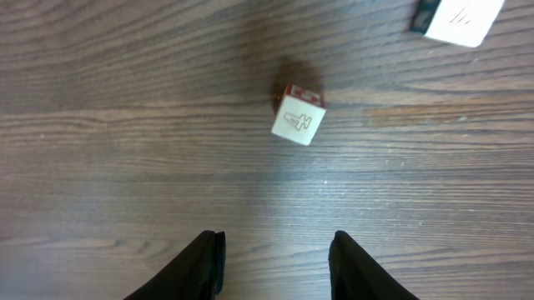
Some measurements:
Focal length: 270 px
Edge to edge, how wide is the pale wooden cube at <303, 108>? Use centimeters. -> 2.9 cm
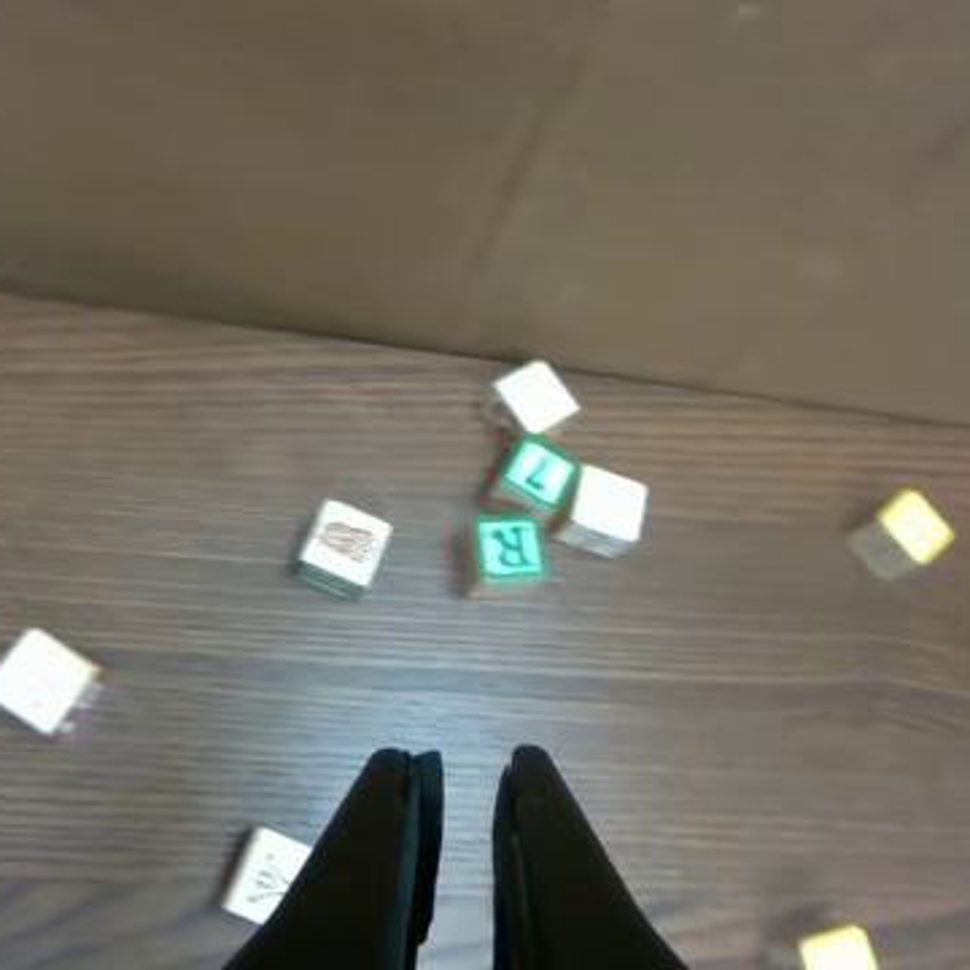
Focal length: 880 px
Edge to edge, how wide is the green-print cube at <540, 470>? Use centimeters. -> 3.5 cm
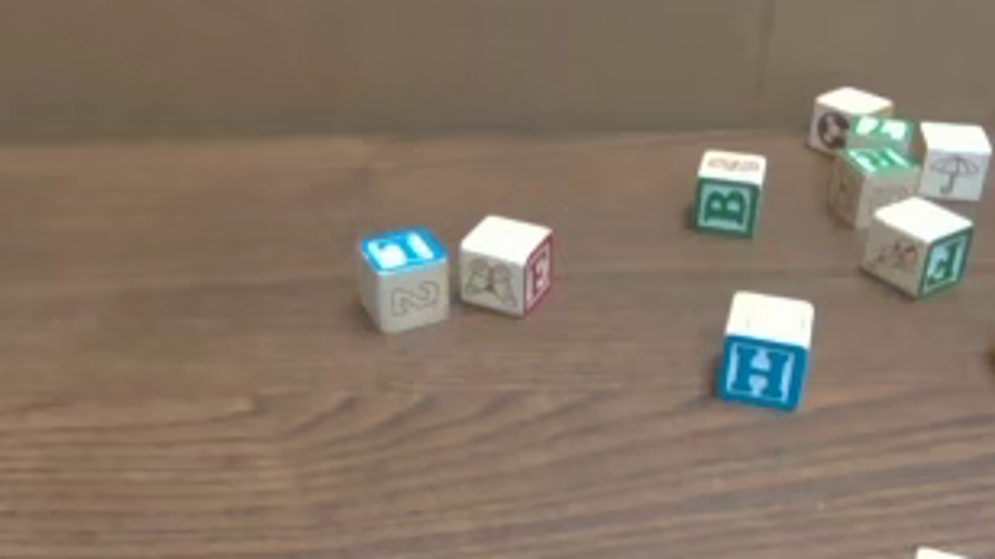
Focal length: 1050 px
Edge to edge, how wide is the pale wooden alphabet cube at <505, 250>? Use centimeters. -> 3.9 cm
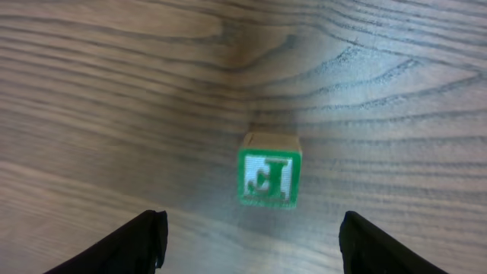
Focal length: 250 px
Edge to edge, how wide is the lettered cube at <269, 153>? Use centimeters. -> 3.2 cm
